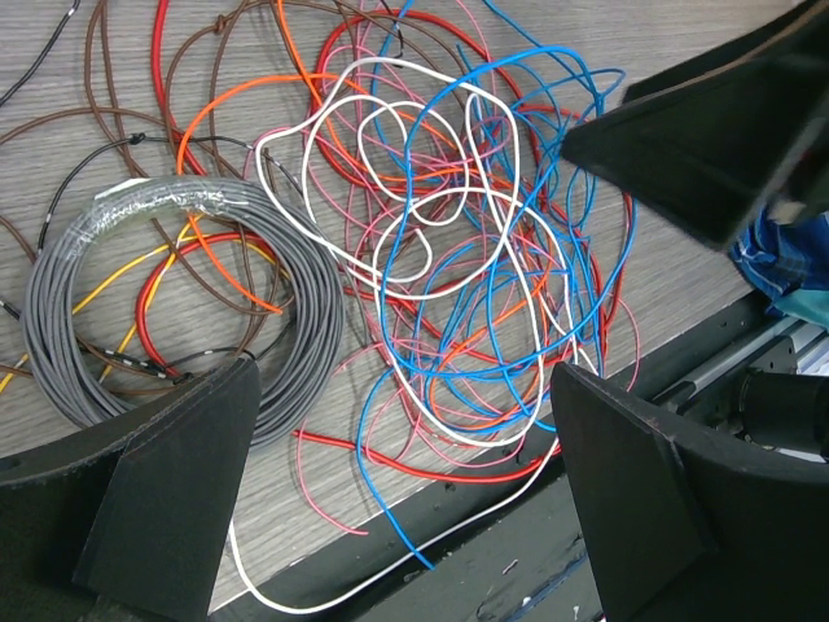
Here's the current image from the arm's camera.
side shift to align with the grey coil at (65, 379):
Left by 12 cm
